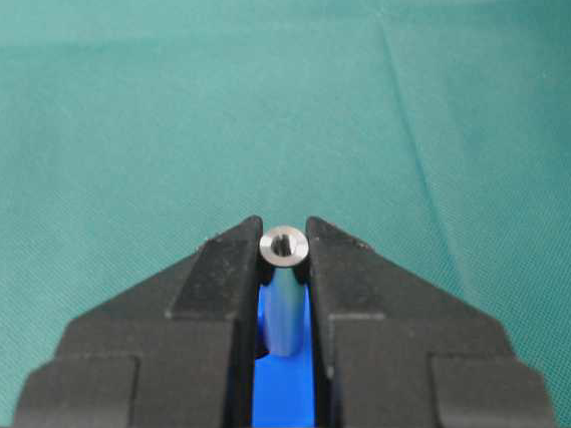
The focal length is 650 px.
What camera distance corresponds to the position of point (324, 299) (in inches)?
4.36

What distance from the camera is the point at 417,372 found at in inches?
3.24

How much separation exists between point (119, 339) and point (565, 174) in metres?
0.241

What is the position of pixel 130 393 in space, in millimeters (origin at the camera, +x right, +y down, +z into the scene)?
(-19, 22, 79)

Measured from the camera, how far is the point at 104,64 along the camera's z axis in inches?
12.00

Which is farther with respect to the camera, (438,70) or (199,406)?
(438,70)

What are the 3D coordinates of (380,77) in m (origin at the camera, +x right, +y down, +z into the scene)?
(0.045, -0.064, 0.306)

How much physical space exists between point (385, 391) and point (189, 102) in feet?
0.763

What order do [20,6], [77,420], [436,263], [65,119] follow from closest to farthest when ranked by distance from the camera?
[77,420] → [436,263] → [65,119] → [20,6]

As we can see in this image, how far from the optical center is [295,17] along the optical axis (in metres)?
0.324

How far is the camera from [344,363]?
0.088m

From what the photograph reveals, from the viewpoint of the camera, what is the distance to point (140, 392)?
0.079 metres

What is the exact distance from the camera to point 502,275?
0.254 metres

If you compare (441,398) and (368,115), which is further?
(368,115)

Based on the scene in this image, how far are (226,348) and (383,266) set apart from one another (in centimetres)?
3.9

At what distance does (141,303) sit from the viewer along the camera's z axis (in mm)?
100

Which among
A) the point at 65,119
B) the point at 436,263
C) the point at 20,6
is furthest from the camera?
the point at 20,6

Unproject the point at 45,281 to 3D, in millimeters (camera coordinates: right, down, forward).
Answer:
(-91, 26, 248)

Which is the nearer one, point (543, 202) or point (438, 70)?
point (543, 202)

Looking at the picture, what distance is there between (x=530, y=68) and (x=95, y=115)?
0.203m

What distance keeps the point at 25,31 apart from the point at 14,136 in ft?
0.209

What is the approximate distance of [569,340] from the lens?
0.241 meters

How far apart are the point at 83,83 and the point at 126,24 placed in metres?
0.041
